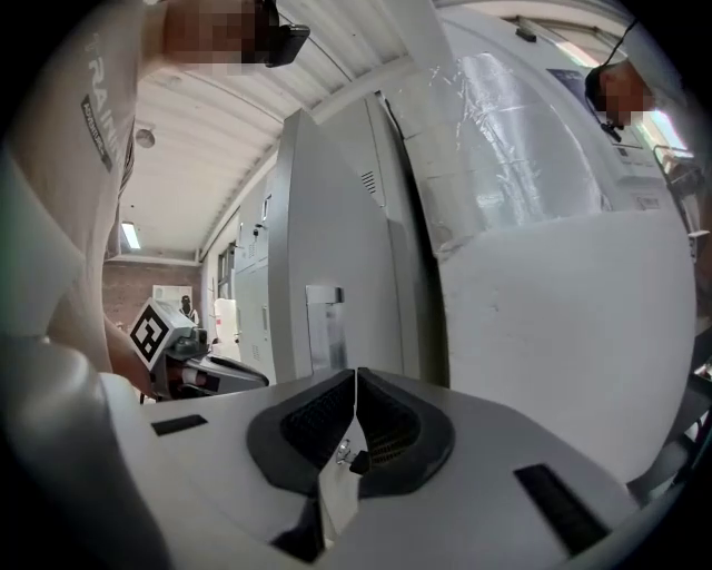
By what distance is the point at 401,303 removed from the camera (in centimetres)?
28.7

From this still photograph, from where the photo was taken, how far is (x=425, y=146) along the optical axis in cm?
32.4

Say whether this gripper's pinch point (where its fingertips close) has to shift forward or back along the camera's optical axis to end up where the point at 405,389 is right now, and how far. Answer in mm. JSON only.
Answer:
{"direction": "back", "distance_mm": 31}

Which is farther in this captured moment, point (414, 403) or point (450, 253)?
point (450, 253)

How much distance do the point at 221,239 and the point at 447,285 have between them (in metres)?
3.935

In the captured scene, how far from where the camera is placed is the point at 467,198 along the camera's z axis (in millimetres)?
286

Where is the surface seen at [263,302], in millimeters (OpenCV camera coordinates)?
(-358, 64, 589)

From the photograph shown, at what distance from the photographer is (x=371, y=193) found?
13.36 inches

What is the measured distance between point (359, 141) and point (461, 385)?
55.9cm

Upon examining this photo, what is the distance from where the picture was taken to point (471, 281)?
0.194m

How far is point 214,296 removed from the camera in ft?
10.258

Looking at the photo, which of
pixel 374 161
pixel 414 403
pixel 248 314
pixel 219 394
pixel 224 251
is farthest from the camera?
pixel 224 251

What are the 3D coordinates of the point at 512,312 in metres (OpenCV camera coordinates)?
(0.192, 0.033, 0.164)

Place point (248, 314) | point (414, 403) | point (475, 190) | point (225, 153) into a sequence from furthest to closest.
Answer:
point (225, 153), point (248, 314), point (475, 190), point (414, 403)

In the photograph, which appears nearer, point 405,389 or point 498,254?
point 405,389

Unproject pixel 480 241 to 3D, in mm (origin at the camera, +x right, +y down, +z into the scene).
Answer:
(161, -58, 189)

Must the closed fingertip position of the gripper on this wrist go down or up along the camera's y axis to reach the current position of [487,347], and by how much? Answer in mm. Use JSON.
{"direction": "down", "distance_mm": 28}

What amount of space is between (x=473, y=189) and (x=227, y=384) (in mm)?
520

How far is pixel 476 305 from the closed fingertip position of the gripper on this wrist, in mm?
182

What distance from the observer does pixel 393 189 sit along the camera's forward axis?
311mm

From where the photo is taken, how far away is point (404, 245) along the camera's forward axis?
0.293 metres

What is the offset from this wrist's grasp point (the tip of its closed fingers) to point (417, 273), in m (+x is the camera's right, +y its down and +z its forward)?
(0.118, -0.075, 0.194)

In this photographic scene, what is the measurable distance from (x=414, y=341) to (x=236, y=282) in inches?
35.47

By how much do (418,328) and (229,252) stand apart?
4.078 meters

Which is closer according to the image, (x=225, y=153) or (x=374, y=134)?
(x=374, y=134)

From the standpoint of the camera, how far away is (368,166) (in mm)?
345

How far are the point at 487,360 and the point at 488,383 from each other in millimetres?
35
